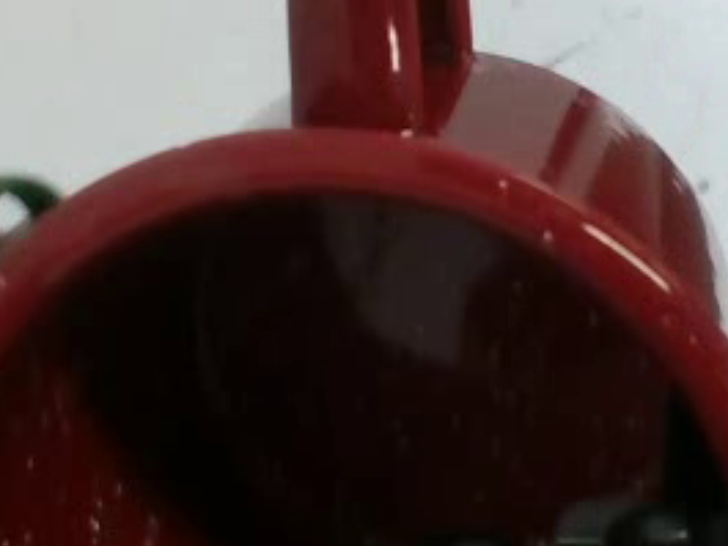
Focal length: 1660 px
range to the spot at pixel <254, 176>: 0.154 m
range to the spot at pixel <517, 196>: 0.151 m
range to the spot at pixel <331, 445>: 0.233 m
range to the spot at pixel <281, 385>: 0.231 m
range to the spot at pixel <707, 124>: 0.564 m
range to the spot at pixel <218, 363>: 0.229 m
